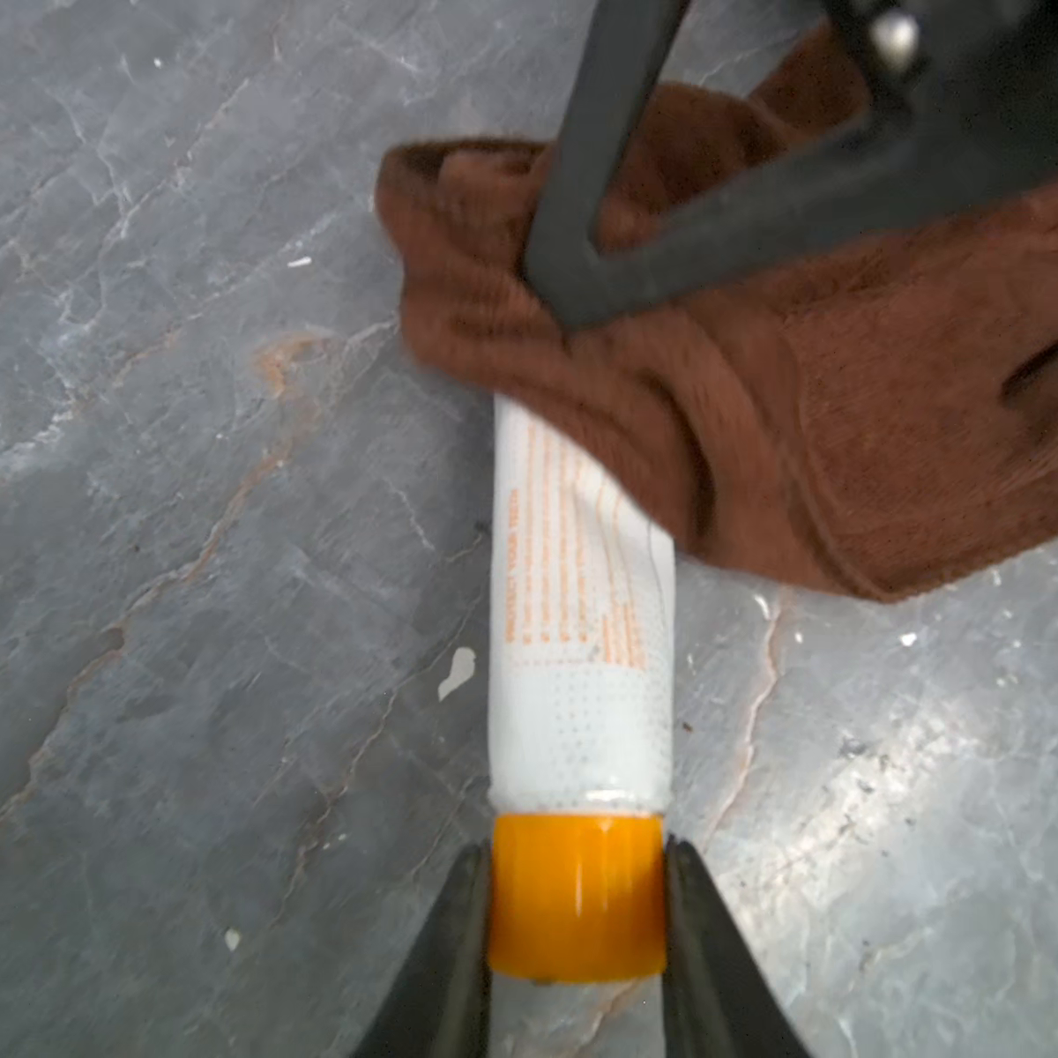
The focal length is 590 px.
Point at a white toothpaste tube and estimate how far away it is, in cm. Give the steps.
Location: (581, 556)
Opposite edges: (490, 689), (671, 691)
Size in the image = √((671 - 490)² + (691 - 689)²) = 181 px
Actual size ≈ 2.9 cm
Distance = focal length · actual size / size in the image = 590 · 2.9 / 181 = 9.5 cm
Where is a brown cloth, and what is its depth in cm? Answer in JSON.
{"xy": [869, 416], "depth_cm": 14.2}
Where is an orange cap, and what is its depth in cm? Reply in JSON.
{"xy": [575, 868], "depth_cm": 8.0}
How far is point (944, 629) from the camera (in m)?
0.140
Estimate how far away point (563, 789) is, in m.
0.084
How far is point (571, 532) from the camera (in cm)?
10.2
